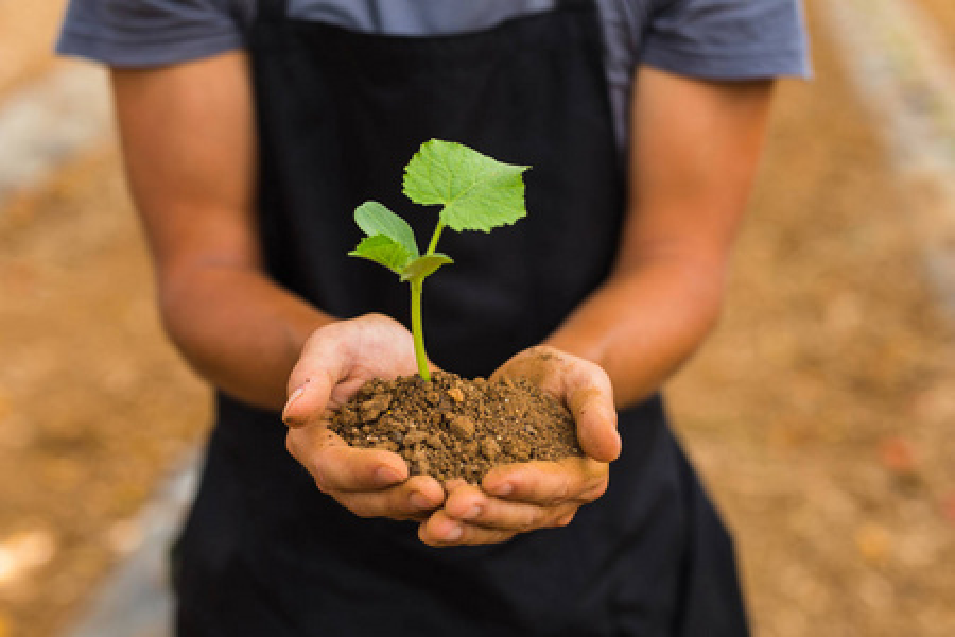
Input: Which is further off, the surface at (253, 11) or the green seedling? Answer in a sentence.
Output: The surface at (253, 11) is farther.
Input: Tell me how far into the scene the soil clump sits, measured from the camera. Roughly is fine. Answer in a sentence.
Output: The soil clump sits about 817 mm away.
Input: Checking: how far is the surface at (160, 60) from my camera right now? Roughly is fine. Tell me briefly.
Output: Roughly 972 mm from the viewpoint.
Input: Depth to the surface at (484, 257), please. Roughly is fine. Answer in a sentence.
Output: I'd estimate 1020 mm.
